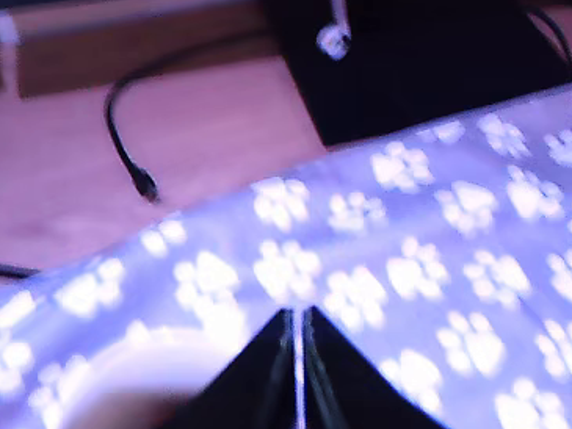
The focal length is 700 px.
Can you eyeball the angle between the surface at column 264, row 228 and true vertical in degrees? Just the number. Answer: 69
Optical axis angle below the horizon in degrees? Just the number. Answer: 54
